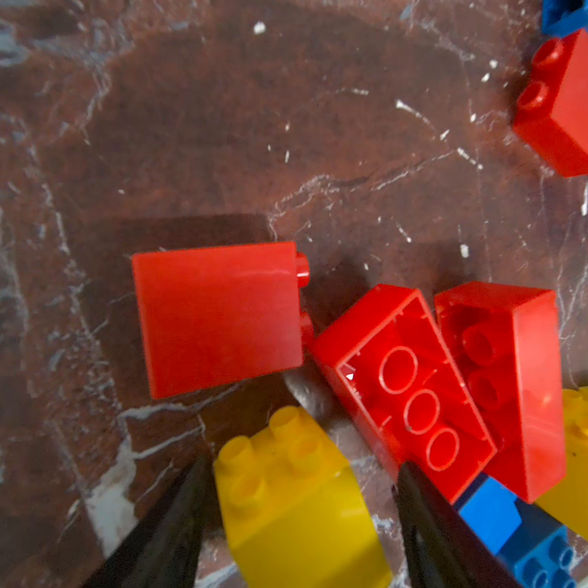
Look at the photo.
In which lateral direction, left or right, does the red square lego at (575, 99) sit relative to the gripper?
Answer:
right
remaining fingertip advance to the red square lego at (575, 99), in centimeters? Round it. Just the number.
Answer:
7
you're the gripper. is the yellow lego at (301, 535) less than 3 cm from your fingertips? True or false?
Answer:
True.
